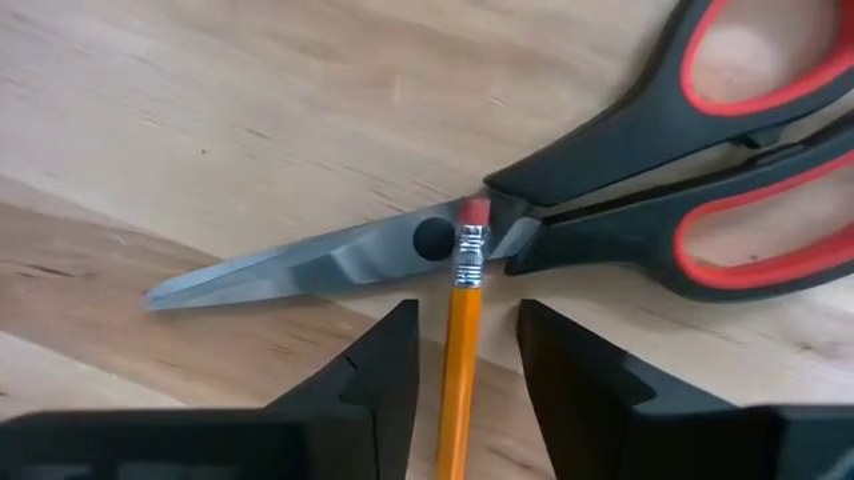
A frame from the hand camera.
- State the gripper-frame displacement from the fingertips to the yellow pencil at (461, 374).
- Move the gripper 0.004 m left, 0.008 m down and 0.013 m back.
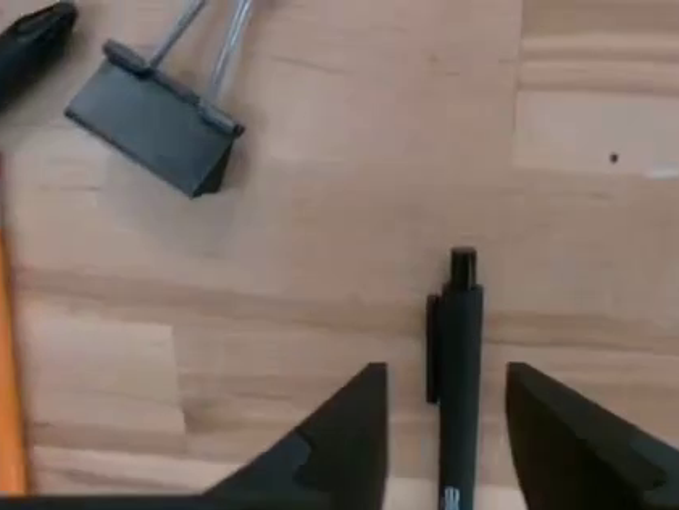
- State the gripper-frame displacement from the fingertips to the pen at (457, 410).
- Move the gripper 0.003 m right, 0.020 m down and 0.020 m forward.
